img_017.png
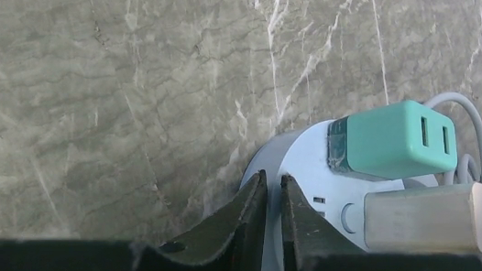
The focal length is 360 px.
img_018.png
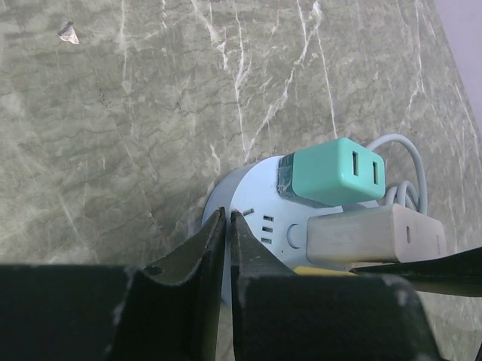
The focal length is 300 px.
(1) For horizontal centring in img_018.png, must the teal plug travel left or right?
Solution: Left.
